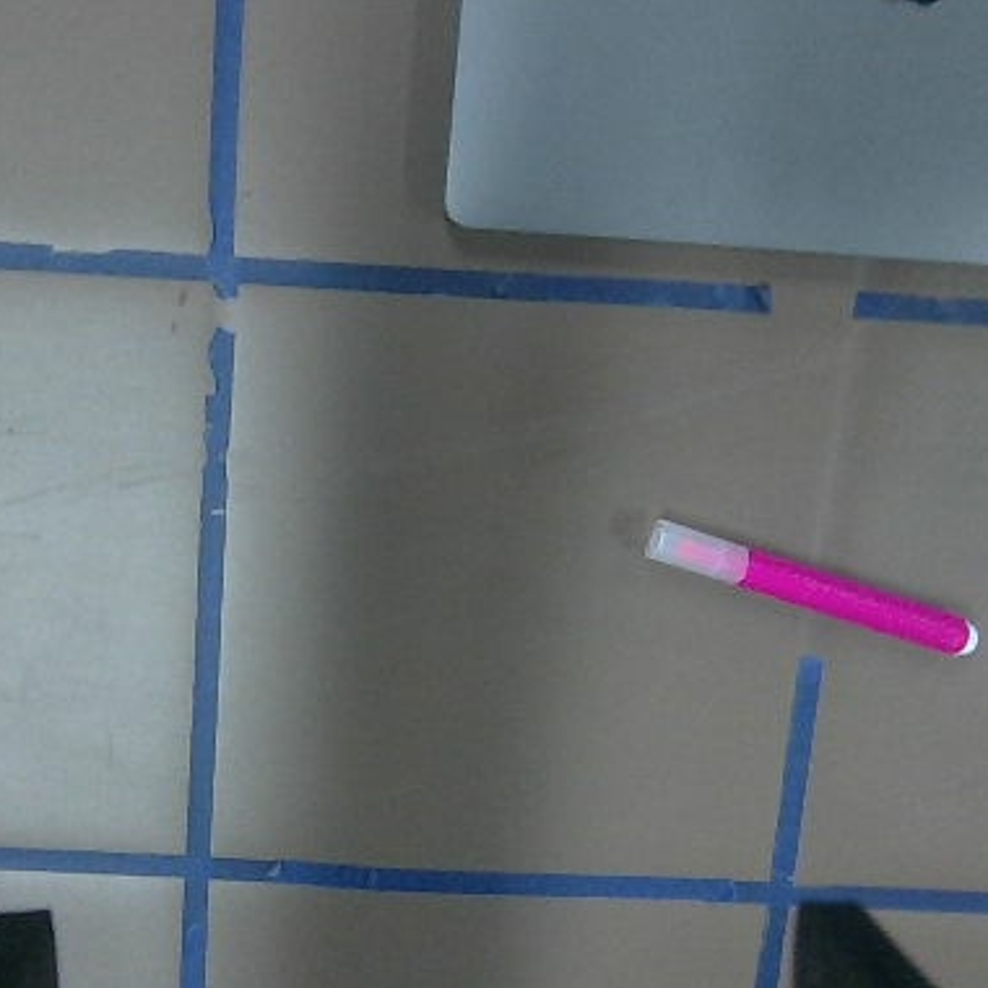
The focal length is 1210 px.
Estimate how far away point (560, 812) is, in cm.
49.3
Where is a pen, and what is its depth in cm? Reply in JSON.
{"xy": [812, 591], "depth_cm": 46.6}
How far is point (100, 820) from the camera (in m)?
0.493
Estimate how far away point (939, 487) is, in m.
0.467
